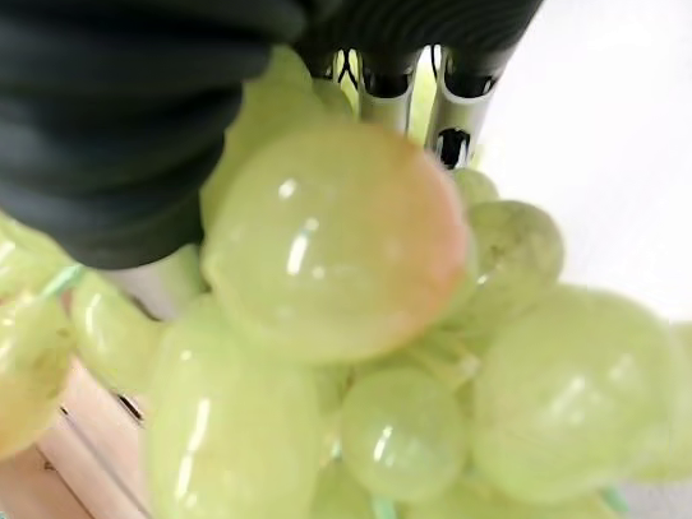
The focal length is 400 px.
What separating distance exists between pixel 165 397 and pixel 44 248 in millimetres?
60

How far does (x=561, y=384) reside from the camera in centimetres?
6.5

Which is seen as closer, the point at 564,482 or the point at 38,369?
the point at 564,482

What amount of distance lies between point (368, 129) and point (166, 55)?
32 mm

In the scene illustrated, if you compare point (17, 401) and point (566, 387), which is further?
point (17, 401)

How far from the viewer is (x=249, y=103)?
0.238ft

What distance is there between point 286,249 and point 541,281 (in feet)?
0.162

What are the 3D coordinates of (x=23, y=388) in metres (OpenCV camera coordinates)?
(-0.089, 0.036, 0.106)

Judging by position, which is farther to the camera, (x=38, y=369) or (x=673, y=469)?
(x=38, y=369)

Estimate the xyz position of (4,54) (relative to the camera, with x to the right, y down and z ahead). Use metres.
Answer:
(-0.036, -0.022, 0.040)

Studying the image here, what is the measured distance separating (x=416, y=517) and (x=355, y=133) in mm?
73

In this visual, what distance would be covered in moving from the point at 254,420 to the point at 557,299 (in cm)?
5.7

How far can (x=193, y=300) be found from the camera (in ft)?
0.254

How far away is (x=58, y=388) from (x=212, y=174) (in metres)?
0.093

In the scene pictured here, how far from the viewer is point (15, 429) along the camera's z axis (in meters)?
0.111

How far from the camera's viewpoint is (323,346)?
6.8 centimetres

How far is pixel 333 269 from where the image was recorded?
0.203 feet

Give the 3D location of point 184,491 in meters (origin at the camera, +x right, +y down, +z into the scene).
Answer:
(-0.027, 0.038, 0.065)

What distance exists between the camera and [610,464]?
0.210 feet

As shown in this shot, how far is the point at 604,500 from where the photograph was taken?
77 millimetres

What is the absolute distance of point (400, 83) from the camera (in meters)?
0.129
